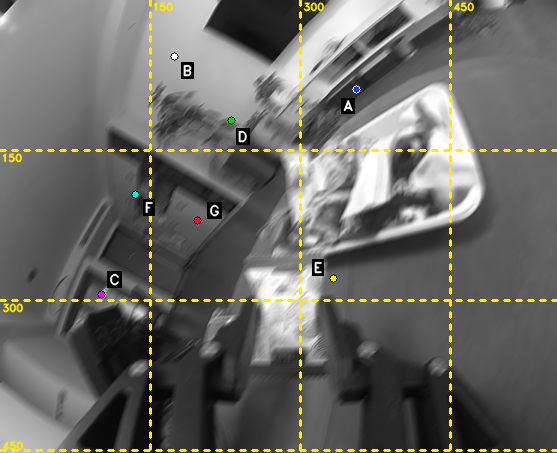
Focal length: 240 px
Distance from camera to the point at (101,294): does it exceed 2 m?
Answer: yes
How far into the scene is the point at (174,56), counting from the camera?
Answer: The photo places the point at (174,56) at a depth of 1.84 m.
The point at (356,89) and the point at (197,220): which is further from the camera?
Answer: In this photo, of the point at (356,89) and the point at (197,220), the more distant one is the point at (197,220).
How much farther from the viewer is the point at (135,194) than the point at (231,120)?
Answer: The camera's distance to the point at (135,194) is greater than its distance to the point at (231,120) by 1.26 m.
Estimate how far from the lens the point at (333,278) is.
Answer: Along the camera's viewing axis, the point at (333,278) is 0.24 m out.
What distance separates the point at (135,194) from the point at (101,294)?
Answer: Taking depth into account, the point at (135,194) and the point at (101,294) are 2.05 m apart.
